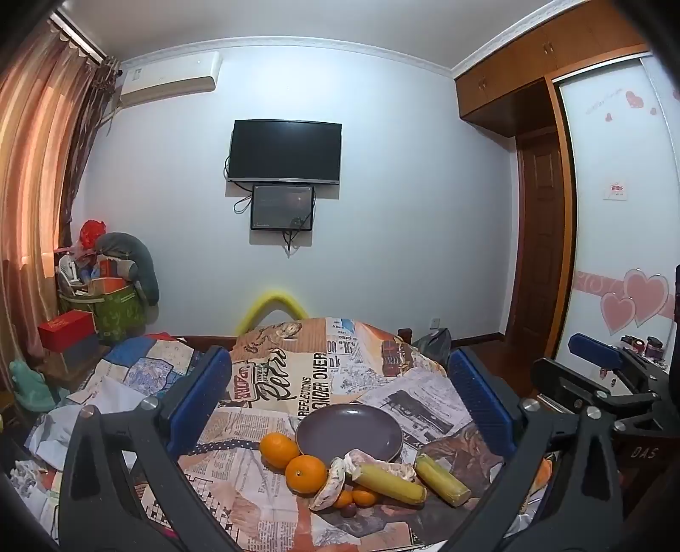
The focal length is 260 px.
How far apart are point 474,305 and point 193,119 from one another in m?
2.740

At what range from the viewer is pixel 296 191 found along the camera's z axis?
5.172 feet

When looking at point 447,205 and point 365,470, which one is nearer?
point 365,470

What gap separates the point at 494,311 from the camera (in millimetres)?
2218

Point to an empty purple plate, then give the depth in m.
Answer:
(348,433), 0.432 m

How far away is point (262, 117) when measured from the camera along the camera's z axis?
1.509 m

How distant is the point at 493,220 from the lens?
6.700 ft

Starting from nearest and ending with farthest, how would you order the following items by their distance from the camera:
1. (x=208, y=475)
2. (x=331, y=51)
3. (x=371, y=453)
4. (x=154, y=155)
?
1. (x=208, y=475)
2. (x=371, y=453)
3. (x=154, y=155)
4. (x=331, y=51)

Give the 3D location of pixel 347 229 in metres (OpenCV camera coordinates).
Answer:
(0.044, -0.304, 1.765)

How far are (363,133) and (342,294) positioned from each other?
117.8cm

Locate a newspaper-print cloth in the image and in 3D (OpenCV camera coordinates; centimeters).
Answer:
[276, 382], at (-17.2, 28.8, 63.9)

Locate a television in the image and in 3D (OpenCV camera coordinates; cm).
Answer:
(284,150), at (-35.9, -79.0, 151.8)

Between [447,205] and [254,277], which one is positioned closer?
[254,277]

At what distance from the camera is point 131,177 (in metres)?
1.346

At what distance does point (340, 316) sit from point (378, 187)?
954mm

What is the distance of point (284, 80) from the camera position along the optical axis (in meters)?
1.487

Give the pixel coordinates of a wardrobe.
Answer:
(616, 212)

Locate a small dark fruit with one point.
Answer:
(348, 509)

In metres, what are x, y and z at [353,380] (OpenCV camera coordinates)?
(0.034, 0.290, 0.673)

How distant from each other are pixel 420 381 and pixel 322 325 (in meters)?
0.428

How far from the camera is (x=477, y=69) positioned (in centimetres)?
141.2

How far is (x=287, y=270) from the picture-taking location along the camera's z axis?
5.645ft
